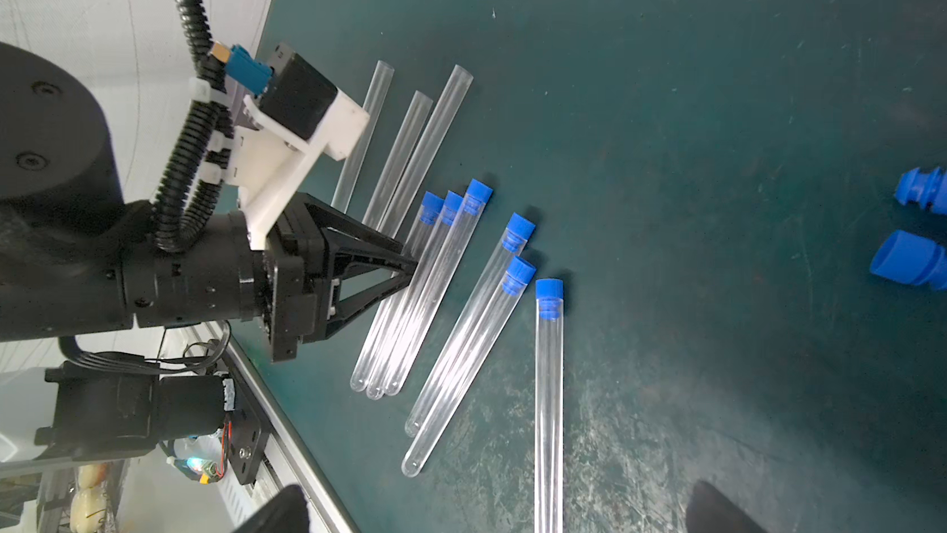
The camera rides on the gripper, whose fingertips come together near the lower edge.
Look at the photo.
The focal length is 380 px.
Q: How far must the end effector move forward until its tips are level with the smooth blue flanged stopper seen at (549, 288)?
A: Approx. 0.130 metres
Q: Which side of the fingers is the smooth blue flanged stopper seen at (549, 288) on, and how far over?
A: Right by 0.031 metres
